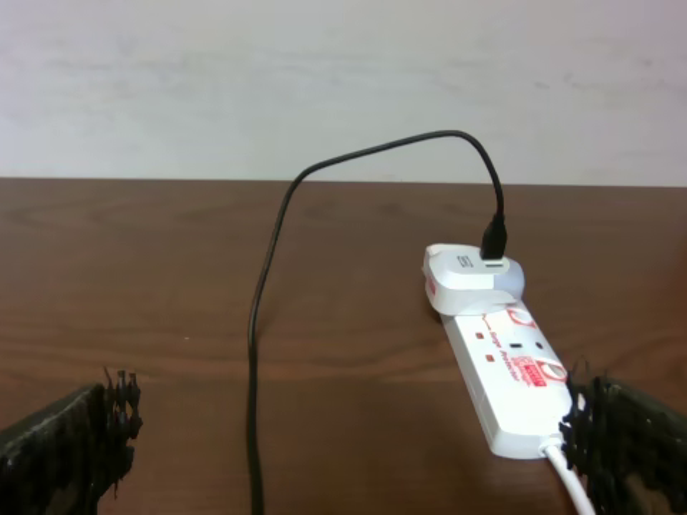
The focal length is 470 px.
Q: Depth estimate for the strip, please. I need it in m. Digits only.
A: 0.301
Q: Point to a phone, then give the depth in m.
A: Phone not found
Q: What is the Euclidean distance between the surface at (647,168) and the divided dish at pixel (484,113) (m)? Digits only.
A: Not in frame
